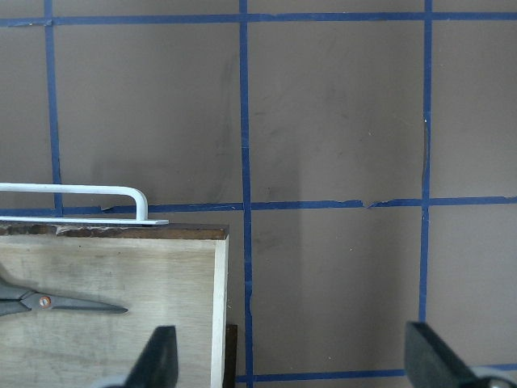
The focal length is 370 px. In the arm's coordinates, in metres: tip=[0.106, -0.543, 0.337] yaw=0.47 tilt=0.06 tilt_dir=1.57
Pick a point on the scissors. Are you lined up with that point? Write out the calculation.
Scissors: at (17, 298)
Going straight down, the gripper lands at: (263, 228)
Gap right in the picture ~ -0.240 m
Gap up in the picture ~ -0.045 m
Picture right, in the arm's axes = (cos(yaw), sin(yaw)) = (cos(0.47), sin(0.47)) = (0.892, 0.453)
Picture up, in the arm's axes = (-sin(yaw), cos(yaw)) = (-0.453, 0.892)
Move = gap right * picture right + gap up * picture up = -0.240 * (0.892, 0.453) + (-0.045) * (-0.453, 0.892) = (-0.194, -0.149) m
Goal = tip + move = (0.106, -0.543) + (-0.194, -0.149) = (-0.088, -0.692) m
Distance to move = sqrt((-0.194)**2 + (-0.149)**2) = 0.245 m
Lined up (within 0.02 m)? 0.245 >= 0.02, so no
